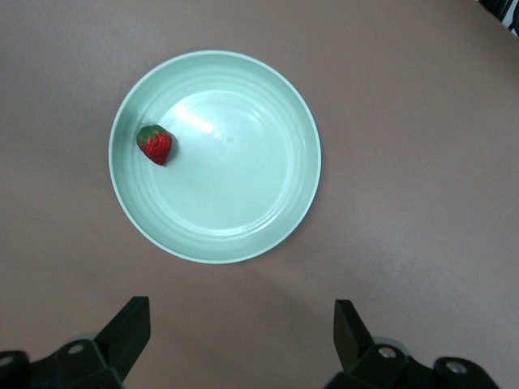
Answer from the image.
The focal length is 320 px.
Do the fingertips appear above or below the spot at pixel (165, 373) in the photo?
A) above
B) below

A)

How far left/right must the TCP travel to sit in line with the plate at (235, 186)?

Left by 0.017 m.

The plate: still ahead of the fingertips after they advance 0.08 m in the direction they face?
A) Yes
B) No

A)

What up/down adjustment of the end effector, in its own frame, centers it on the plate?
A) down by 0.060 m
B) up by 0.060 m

B)

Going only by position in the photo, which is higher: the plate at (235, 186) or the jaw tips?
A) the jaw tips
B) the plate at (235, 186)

B)

